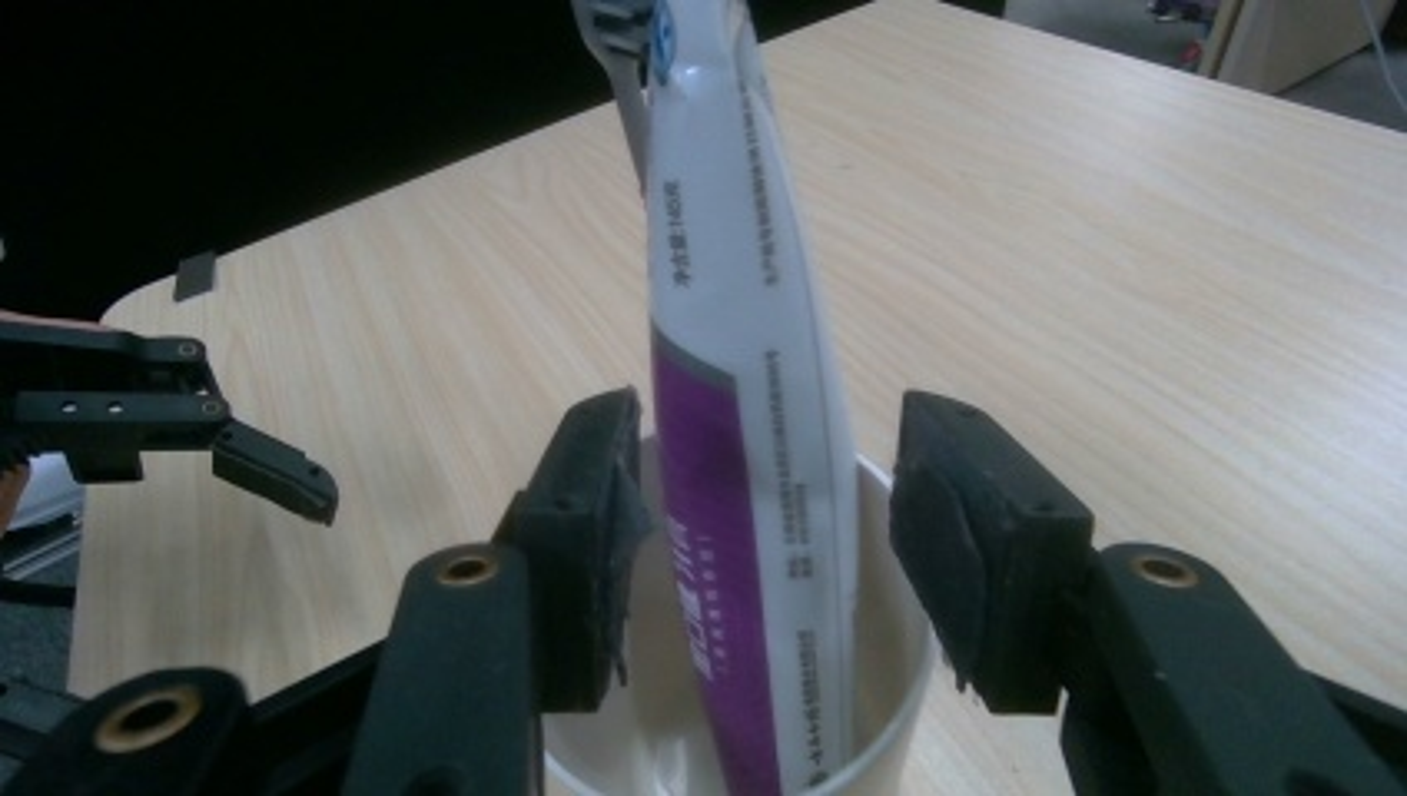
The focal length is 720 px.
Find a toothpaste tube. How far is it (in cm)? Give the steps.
Pixel: (748, 406)
Endpoints: (654, 403), (836, 385)
Span in pixels = √((836 − 654)² + (403 − 385)²) = 183 px
Real span ≈ 2.6 cm
Distance from the camera = focal length × real span ÷ span in pixels = 720 × 2.6 ÷ 183 = 10.2 cm
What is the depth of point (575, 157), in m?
0.444
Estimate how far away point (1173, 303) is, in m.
0.290
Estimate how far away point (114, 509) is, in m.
0.293
